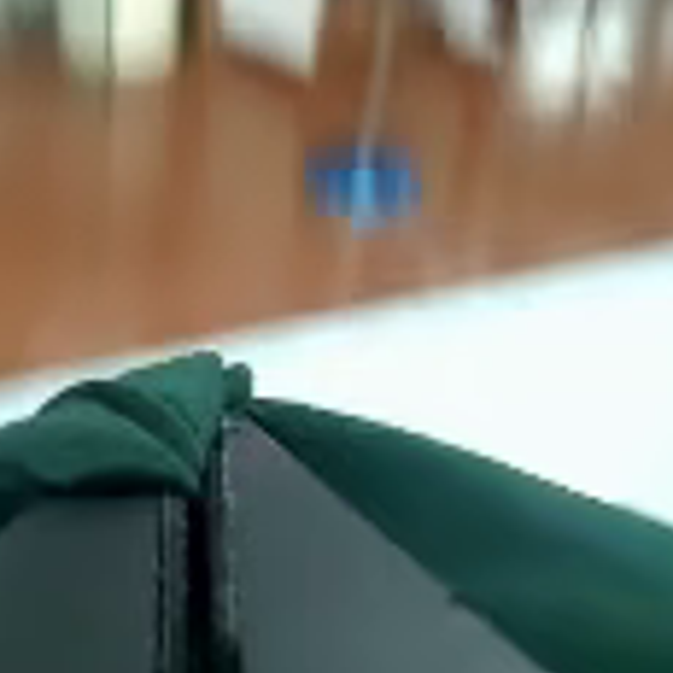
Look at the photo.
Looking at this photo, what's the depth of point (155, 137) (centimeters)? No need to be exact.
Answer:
134cm
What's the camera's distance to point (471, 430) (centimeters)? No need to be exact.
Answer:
107cm
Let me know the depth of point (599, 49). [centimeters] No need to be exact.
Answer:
158cm
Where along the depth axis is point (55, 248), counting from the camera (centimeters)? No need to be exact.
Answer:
118cm
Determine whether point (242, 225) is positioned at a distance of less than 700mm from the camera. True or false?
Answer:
false
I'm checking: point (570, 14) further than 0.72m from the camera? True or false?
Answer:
true
